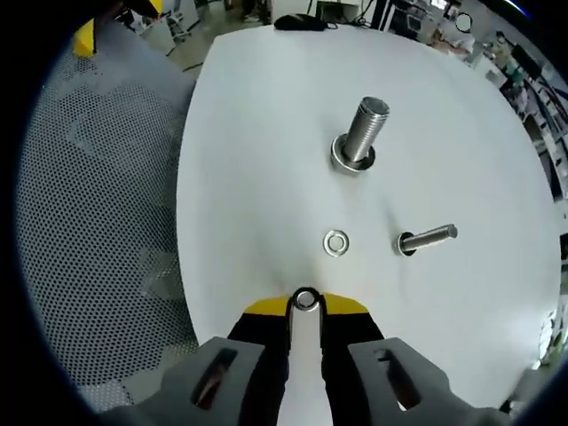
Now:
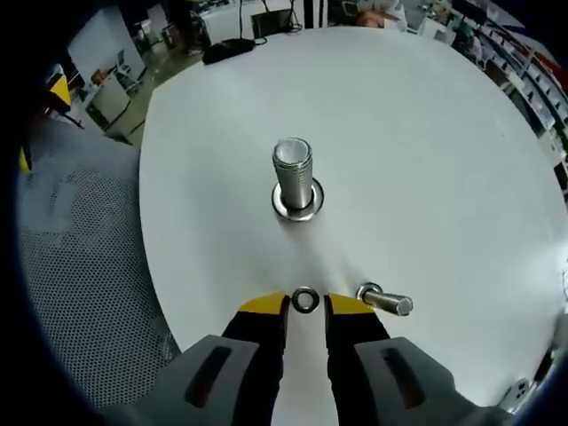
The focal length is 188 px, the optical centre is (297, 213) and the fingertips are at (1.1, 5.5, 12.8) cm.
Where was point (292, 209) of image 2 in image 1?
[347, 158]
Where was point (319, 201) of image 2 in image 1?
[370, 160]
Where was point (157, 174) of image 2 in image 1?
[211, 105]
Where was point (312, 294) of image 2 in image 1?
[344, 240]
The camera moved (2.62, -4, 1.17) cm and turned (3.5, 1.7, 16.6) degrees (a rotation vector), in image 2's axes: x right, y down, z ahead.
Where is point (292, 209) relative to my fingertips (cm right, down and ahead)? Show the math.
In image 1: (347, 158)
Lens distortion: small
With the camera's turn undone = (347, 158) rotated by (-3.5, -1.7, -16.6) degrees = (325, 160)
Disparity in y = 160 - 209 = -49 px
Pixels from centre = 160 - 213 = -53 px
Depth = (focal length * move down - pixels from centre * move ahead) / disparity = (188 * (-4) - (-53) * 1.17) / (-49) = (-752 - (-62.01)) / (-49) = -689.99 / (-49) = 14.1 cm
Right of the camera = (x - centre x) * depth / focal length = (292 - 297) * 14.1 / 188 = -0.4 cm
Down from the camera = (y - centre y) * depth / focal length = (209 - 213) * 14.1 / 188 = -0.3 cm
From the fingertips = (right, down, depth) - fingertips = (-0.4, -0.3, 14.1) - (1.1, 5.5, 12.8) = (-1.5, -5.8, 1.3) cm
Would closing now pinch that exact spot? no
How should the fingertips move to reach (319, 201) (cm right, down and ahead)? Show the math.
In image 1: (370, 160)
Lens distortion: too large to triangulate
Depth ≈ 13.3 cm
Right of the camera = (x - centre x) * depth / focal length = (319 - 297) * 13.3 / 188 = 1.6 cm
Down from the camera = (y - centre y) * depth / focal length = (201 - 213) * 13.3 / 188 = -0.8 cm
From the fingertips = (right, down, depth) - fingertips = (1.6, -0.8, 13.3) - (1.1, 5.5, 12.8) = (0.5, -6.3, 0.5) cm
Would closing now pinch that exact spot? no
